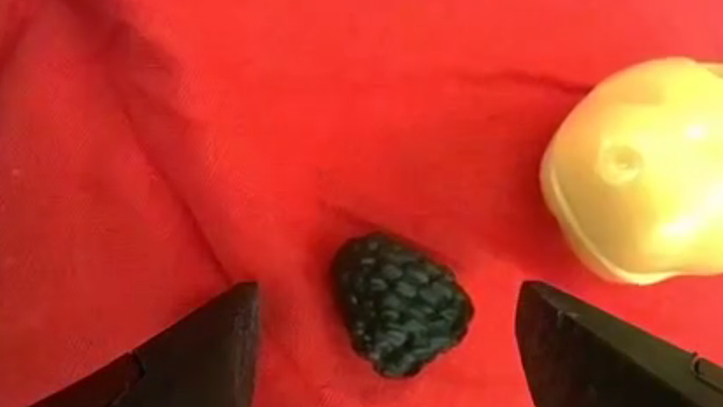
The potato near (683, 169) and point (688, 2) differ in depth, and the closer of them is the potato near (683, 169).
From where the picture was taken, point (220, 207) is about 111 millimeters away.
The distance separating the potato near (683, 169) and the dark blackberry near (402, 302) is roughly 57 millimeters.
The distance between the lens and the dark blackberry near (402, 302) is 113 millimeters.
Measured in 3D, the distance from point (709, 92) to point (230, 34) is 94 millimeters.
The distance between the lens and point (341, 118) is 121 millimeters.
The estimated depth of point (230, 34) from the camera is 114 millimeters.
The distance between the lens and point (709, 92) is 112 millimeters.
